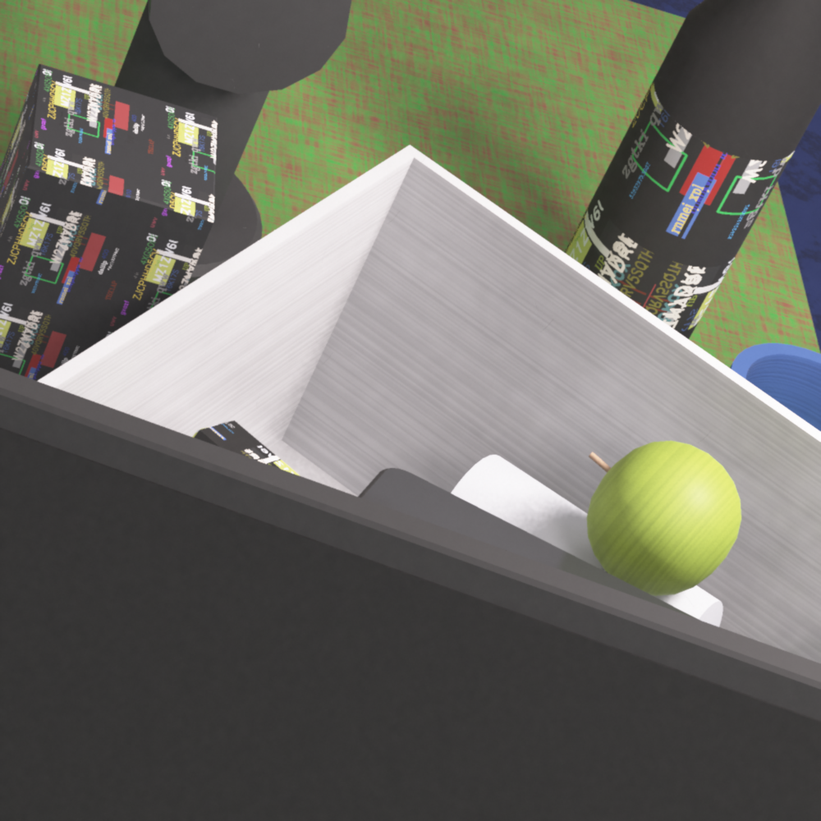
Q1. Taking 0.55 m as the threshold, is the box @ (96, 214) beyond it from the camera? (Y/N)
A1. Y

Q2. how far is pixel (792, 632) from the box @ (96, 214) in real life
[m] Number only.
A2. 0.36

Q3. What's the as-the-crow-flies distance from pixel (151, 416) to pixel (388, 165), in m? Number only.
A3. 0.16

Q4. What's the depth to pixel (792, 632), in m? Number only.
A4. 1.32

